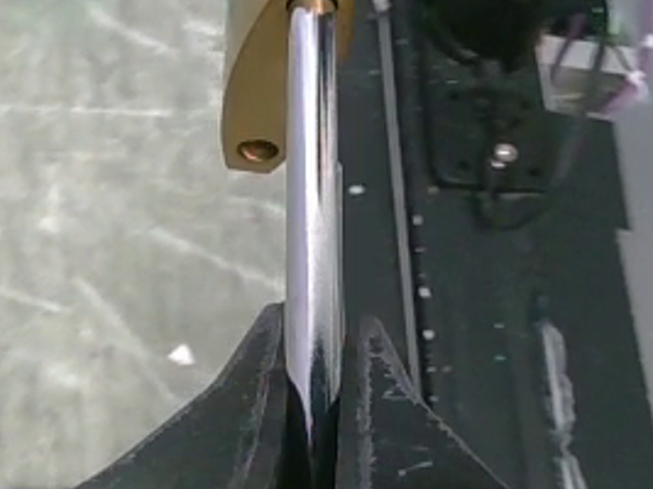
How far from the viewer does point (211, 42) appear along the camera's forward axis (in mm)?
474

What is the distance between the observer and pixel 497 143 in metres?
0.49

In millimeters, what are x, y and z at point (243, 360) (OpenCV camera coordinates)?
(-10, 14, 119)

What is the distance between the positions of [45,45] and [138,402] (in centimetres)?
17.3

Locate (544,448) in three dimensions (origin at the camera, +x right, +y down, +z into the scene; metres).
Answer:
(0.101, 0.094, 0.440)

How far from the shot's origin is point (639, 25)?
1.832ft

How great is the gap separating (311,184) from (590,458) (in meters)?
0.36

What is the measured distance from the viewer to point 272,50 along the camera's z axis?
142 millimetres

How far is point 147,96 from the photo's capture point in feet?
1.49

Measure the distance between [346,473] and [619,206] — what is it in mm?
447

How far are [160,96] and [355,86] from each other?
10.2 cm

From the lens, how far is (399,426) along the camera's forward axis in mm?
97

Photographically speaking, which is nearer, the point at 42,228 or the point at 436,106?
the point at 42,228

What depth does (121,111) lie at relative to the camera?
17.57 inches

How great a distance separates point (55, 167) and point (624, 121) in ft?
1.00

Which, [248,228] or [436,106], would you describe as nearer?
[248,228]

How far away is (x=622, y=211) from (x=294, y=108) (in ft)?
1.34

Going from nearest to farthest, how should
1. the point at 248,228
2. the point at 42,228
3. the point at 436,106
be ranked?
the point at 42,228
the point at 248,228
the point at 436,106

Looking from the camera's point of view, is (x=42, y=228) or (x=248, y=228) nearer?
(x=42, y=228)

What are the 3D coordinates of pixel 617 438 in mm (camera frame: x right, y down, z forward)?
(139, 92, 451)

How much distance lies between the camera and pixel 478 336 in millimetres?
452

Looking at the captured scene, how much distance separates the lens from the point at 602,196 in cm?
50.2

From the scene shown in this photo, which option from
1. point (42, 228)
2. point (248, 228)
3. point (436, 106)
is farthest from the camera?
point (436, 106)
